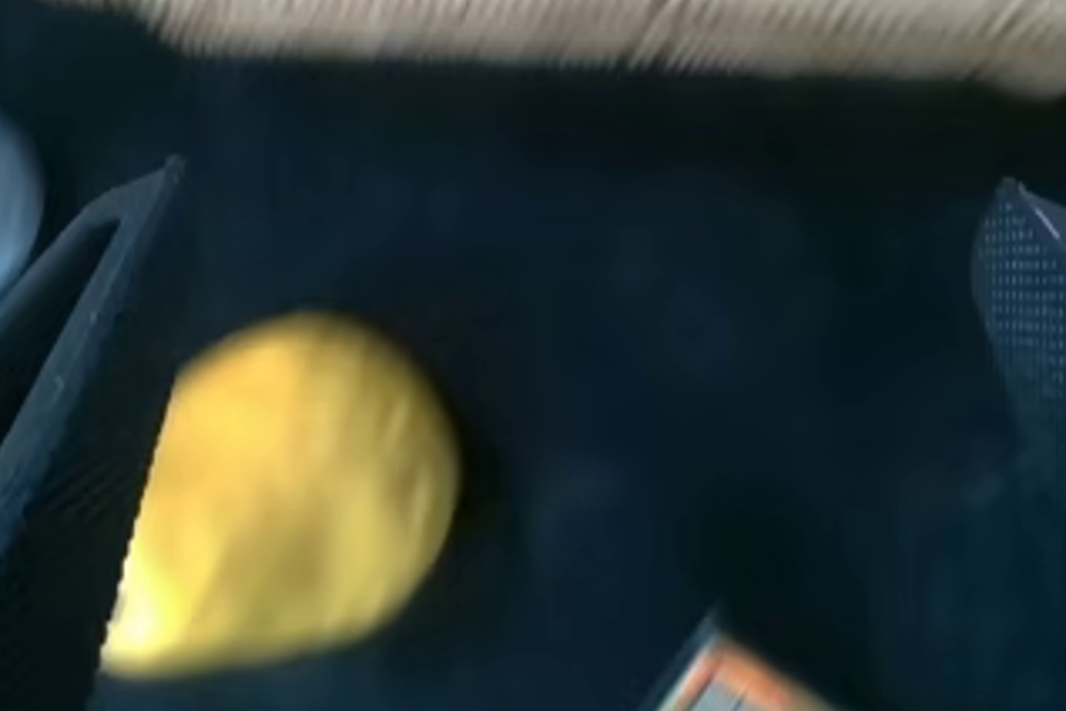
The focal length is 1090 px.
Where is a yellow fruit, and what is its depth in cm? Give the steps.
Position in the image: (300, 494)
Opposite edges: (258, 661), (344, 323)
Apparent span = √((344 − 258)² + (661 − 323)²) = 349 px
True span ≈ 6.9 cm
Distance = focal length × true span ÷ apparent span = 1090 × 6.9 ÷ 349 = 21.6 cm
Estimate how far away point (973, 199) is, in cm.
23.5
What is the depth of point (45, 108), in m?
0.269
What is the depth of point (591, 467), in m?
0.250
